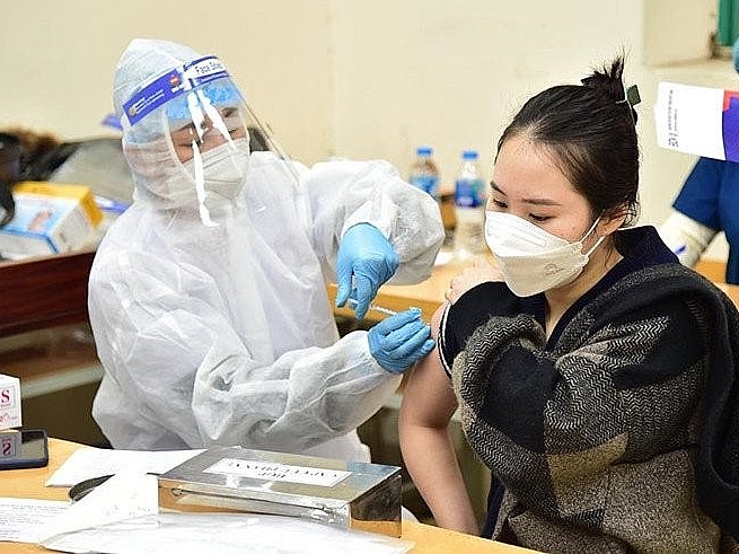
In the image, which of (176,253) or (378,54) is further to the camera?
(378,54)

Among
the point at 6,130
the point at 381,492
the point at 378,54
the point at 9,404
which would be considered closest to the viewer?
the point at 381,492

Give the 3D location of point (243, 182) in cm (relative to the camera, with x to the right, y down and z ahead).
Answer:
(-22, -16, 205)

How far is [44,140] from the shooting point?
3.38 meters

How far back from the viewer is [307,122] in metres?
4.33

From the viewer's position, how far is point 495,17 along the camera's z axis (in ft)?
12.8

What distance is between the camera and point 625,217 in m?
1.63

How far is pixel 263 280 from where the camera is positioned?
2.10m

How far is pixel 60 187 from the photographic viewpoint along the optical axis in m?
3.05

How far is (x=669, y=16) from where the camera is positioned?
3587mm

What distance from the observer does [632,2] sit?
11.6 ft

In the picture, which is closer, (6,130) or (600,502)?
(600,502)

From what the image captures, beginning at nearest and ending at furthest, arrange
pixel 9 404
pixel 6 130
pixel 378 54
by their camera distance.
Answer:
1. pixel 9 404
2. pixel 6 130
3. pixel 378 54

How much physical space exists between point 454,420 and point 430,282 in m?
0.45

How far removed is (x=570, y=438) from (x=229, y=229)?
83 centimetres

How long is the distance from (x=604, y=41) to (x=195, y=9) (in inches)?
51.3

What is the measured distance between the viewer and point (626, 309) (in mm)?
1507

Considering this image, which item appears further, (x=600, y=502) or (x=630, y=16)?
(x=630, y=16)

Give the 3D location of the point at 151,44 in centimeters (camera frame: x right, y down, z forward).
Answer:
(-38, -41, 208)

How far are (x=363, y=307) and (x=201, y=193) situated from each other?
344 millimetres

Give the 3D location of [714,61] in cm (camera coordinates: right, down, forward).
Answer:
(107, -67, 364)

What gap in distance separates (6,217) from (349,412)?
1.43 metres

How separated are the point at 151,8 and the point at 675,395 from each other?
8.66 ft
